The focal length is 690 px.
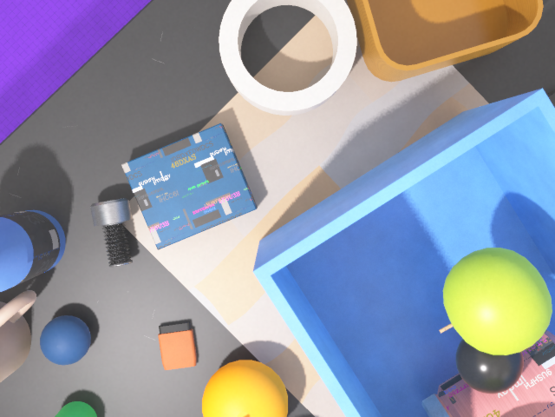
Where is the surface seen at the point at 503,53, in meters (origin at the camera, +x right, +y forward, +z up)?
(0.186, 0.567, 0.128)

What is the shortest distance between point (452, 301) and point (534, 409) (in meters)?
0.118

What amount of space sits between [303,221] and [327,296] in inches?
3.87

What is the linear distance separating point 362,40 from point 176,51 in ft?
0.498

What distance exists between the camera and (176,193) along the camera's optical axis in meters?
0.547

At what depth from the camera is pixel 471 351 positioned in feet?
1.596

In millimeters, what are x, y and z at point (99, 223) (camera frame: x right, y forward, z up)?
(-141, 546, -12)

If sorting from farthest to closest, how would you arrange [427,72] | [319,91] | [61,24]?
[61,24] > [427,72] > [319,91]

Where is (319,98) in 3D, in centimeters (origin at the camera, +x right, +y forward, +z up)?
(3.2, 52.1, 8.3)

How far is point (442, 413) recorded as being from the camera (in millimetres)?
518

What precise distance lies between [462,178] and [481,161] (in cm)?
2.1

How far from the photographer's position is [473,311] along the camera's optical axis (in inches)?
17.24

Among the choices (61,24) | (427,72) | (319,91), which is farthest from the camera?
(61,24)

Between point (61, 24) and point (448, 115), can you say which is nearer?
point (448, 115)

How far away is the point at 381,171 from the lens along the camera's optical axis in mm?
505

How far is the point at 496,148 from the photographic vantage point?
1.703ft

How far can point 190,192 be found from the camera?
0.547 m

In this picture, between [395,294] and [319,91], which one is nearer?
[319,91]

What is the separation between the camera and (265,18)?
56.5 cm

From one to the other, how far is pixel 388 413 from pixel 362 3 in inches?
13.12

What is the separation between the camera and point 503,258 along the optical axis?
1.463 feet

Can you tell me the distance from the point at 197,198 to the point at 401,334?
0.205 metres
